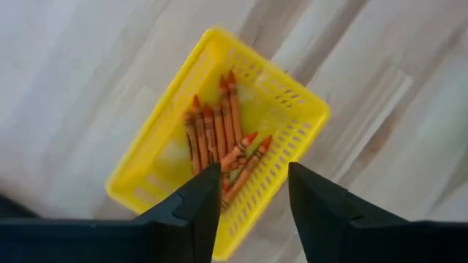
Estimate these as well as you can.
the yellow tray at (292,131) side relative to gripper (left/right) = right
